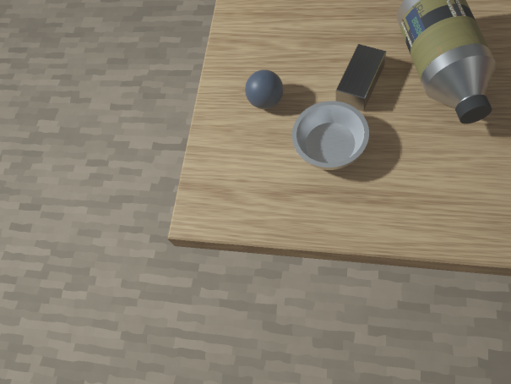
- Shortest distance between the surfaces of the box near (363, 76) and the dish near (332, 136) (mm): 14 millimeters
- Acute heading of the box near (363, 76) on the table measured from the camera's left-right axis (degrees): 64°
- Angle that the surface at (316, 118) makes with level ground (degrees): 65°
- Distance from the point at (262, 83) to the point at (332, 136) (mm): 94 millimeters
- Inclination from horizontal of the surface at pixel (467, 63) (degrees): 37°
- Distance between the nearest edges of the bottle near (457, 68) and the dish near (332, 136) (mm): 68 millimeters
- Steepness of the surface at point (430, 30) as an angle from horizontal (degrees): 36°
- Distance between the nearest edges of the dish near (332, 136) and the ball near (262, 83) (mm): 35 millimeters
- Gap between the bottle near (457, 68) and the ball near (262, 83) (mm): 139 millimeters
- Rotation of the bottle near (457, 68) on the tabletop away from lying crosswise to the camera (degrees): 80°
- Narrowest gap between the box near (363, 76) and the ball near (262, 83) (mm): 57 millimeters
